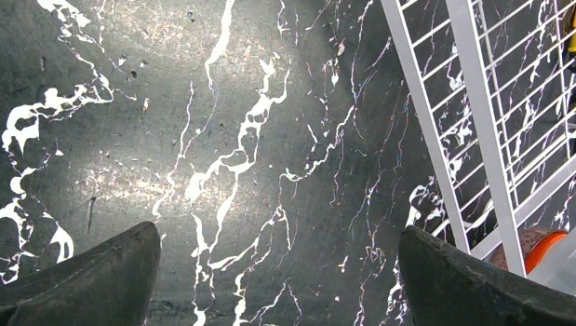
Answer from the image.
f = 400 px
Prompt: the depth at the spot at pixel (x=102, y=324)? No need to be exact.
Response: Roughly 10 centimetres from the viewpoint.

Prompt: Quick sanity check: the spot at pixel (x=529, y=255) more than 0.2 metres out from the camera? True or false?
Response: True

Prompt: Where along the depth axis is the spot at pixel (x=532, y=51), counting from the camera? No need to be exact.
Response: I'd estimate 42 centimetres.

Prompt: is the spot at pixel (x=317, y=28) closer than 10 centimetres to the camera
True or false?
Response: False

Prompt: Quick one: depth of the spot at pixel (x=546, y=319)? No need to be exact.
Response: Looks like 6 centimetres.

